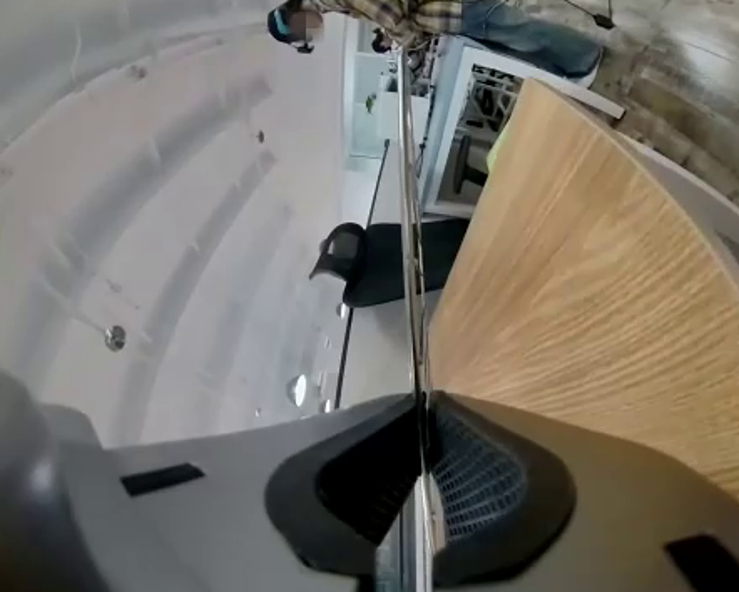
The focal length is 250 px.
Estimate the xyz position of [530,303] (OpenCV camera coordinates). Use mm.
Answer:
(129, 8, 177)

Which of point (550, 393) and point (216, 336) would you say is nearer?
point (550, 393)

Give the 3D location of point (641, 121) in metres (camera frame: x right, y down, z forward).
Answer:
(1.038, -0.694, 0.492)

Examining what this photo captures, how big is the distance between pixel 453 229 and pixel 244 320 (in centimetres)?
456.0

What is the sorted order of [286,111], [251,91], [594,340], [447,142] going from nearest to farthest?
1. [594,340]
2. [447,142]
3. [251,91]
4. [286,111]

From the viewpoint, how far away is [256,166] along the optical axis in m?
4.357

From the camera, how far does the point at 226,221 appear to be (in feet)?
12.860

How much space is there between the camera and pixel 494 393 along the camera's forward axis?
23.4 centimetres

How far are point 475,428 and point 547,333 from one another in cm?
12.0

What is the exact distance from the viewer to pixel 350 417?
0.284ft

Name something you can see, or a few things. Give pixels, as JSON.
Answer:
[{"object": "rack", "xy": [410, 221]}]

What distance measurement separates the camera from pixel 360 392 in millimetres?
792

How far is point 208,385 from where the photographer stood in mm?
3678

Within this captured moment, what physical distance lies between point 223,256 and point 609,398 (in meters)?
4.642

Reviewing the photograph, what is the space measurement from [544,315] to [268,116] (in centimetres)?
571.5

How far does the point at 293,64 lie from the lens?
3459 millimetres

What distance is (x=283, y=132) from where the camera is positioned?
4556 mm

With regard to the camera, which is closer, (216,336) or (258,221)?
(216,336)
